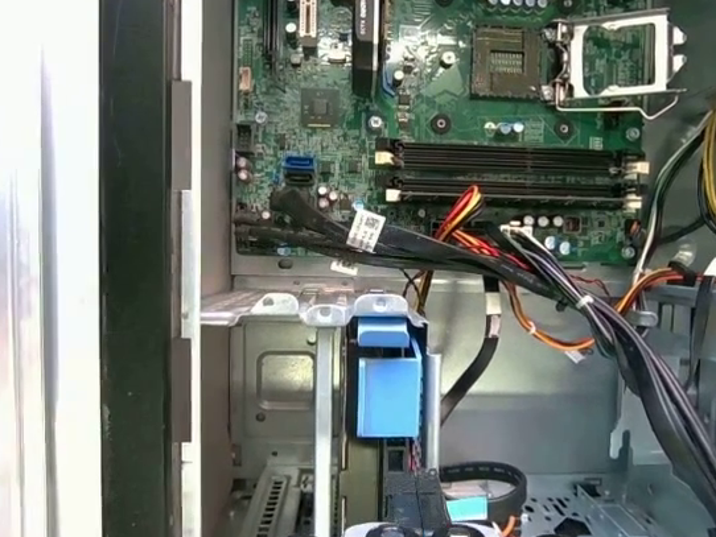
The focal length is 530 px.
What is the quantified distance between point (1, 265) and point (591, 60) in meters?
0.375

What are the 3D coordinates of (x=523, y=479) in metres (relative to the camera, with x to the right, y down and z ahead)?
(0.064, 0.082, 0.197)

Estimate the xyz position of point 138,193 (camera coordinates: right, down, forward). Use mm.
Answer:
(-62, -21, 151)

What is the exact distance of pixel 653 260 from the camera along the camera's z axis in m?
0.322

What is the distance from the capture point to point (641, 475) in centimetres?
30.8

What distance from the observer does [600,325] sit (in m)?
0.244

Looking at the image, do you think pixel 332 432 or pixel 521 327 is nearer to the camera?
pixel 332 432

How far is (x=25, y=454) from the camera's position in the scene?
32.6 centimetres

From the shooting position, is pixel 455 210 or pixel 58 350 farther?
pixel 58 350

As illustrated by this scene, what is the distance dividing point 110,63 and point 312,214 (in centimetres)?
11.8

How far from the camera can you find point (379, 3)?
0.788 ft

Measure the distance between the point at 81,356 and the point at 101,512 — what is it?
0.642 feet

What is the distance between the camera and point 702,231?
322 millimetres

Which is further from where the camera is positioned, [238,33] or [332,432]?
[238,33]

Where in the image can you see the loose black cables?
[647, 368]

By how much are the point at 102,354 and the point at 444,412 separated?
0.191m

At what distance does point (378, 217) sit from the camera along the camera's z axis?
9.24 inches

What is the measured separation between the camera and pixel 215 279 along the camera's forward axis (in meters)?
0.269
